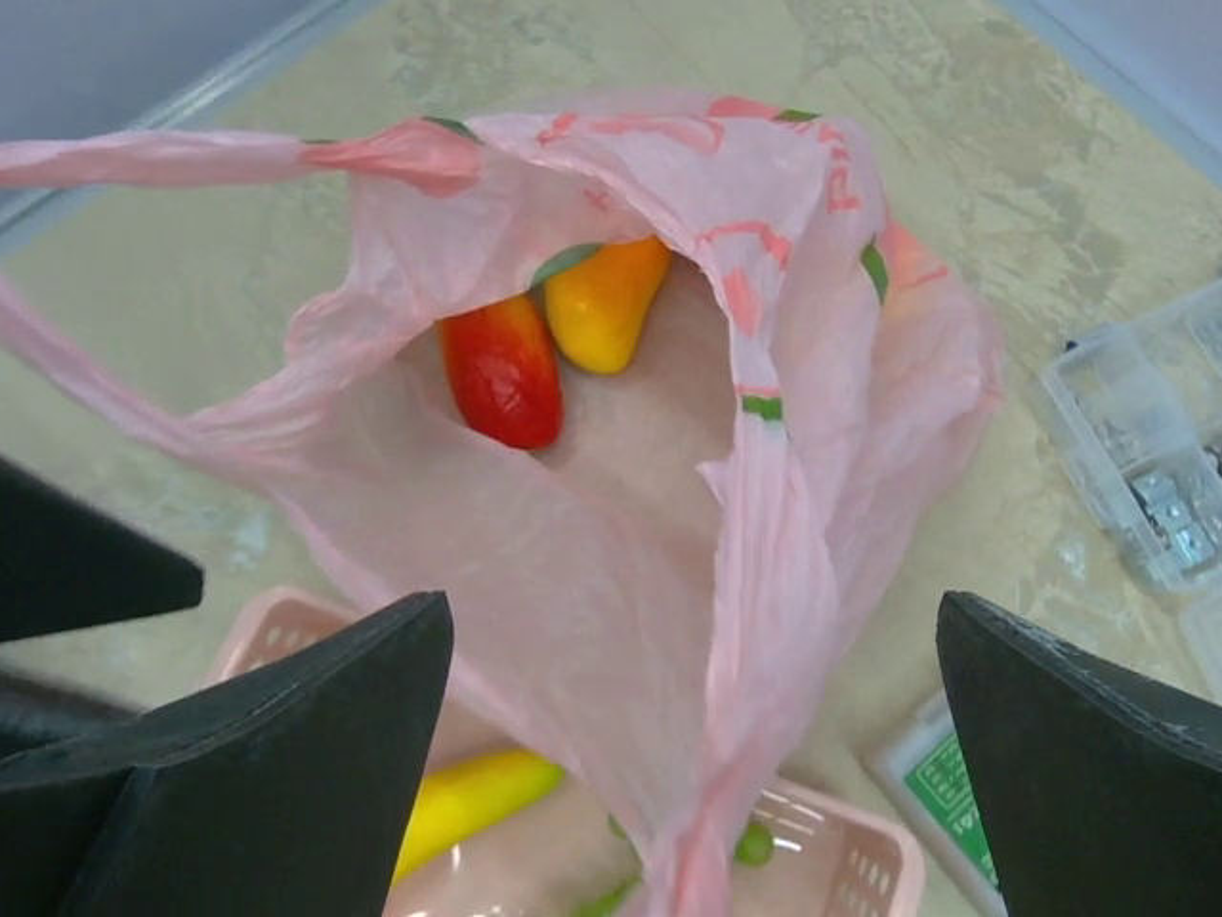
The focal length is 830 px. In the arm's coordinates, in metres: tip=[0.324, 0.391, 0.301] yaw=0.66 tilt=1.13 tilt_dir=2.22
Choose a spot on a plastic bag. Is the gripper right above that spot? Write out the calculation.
Plastic bag: pixel (642, 554)
Spot straight below the gripper: (685, 699)
Offset right in the image ≈ -0.020 m
Offset up in the image ≈ 0.060 m
Image right, in the arm's axes = (cos(yaw), sin(yaw)) = (cos(0.66), sin(0.66)) = (0.790, 0.613)
Image up, in the arm's axes = (-sin(yaw), cos(yaw)) = (-0.613, 0.790)
Move = offset right * image right + offset up * image up = -0.020 * (0.790, 0.613) + 0.060 * (-0.613, 0.790) = (-0.053, 0.035) m
Target = tip + move = (0.324, 0.391) + (-0.053, 0.035) = (0.271, 0.426) m
Length of the move = sqrt((-0.053)^2 + 0.035^2) = 0.064 m
Lined up (within 0.02 m)? 0.064 >= 0.02, so no
